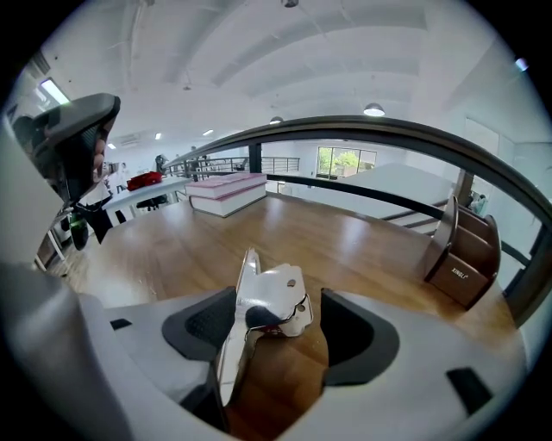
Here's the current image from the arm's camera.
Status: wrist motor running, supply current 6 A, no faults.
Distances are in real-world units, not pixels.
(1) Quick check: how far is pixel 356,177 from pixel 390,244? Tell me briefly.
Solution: The distance is about 1.959 m.
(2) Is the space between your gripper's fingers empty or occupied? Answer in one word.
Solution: Occupied
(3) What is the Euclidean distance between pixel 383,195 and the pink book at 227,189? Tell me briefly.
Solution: Approximately 0.492 m.
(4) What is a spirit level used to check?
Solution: A spirit level is used to check whether a surface is perfectly horizontal or vertical.
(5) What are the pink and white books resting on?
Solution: On the wooden table
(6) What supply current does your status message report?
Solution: The reported supply current is 6 A.
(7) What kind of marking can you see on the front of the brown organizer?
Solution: It has a small line of light-coloured lettering on its front.
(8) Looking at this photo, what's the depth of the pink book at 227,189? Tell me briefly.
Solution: Roughly 0.329 m from the viewpoint.
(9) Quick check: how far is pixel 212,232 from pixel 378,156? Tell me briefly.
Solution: roughly 6.865 m
